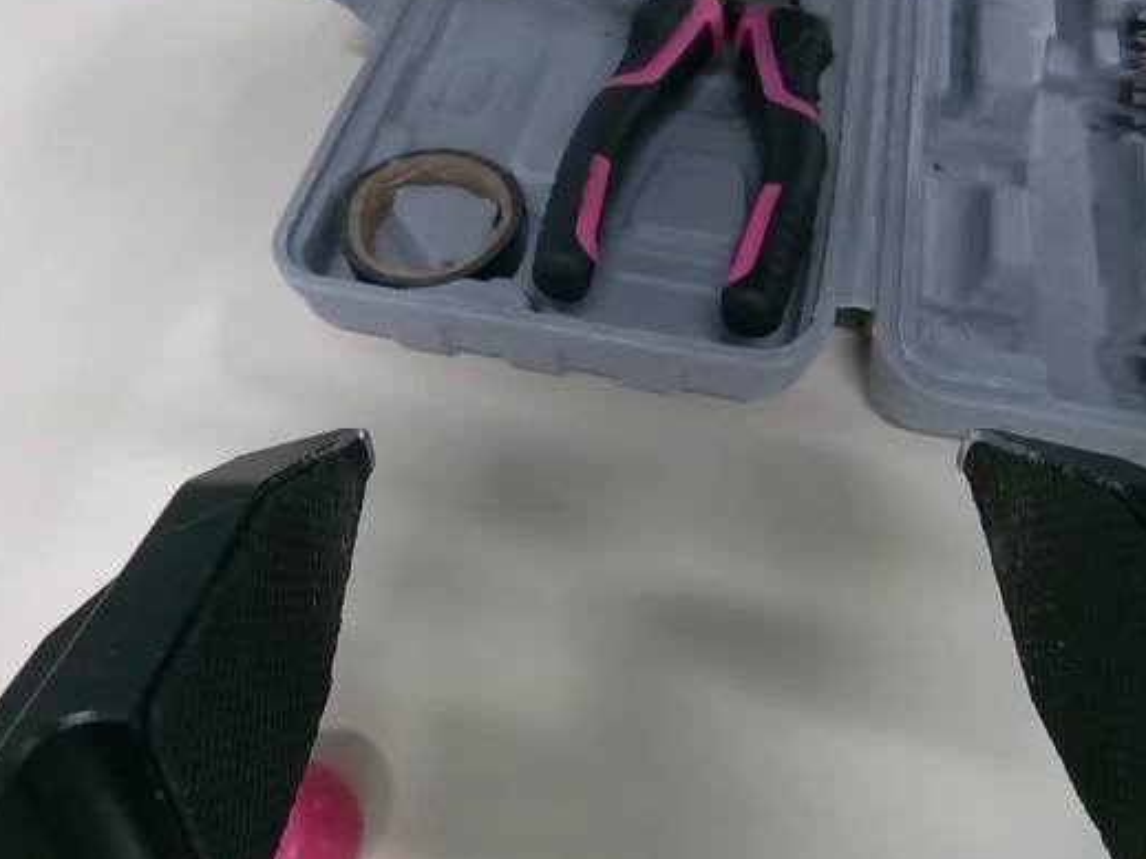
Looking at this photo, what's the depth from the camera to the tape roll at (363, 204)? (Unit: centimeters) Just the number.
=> 20.4
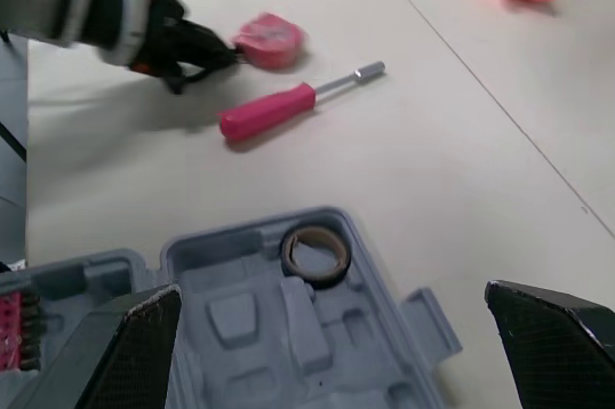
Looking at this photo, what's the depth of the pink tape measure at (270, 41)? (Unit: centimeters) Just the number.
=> 39.5
